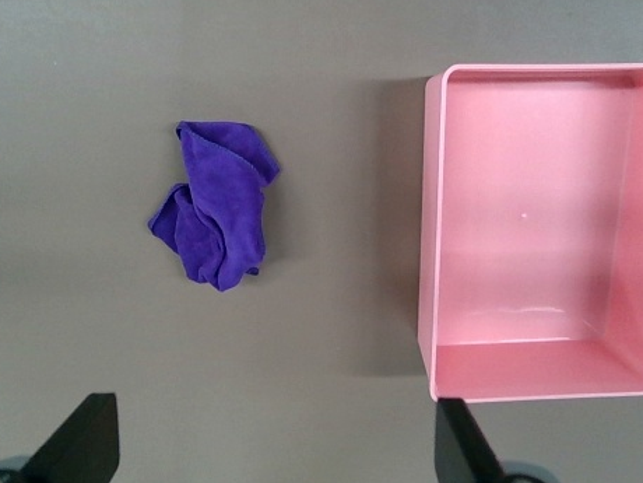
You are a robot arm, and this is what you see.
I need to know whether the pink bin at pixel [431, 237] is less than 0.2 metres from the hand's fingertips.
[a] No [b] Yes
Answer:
a
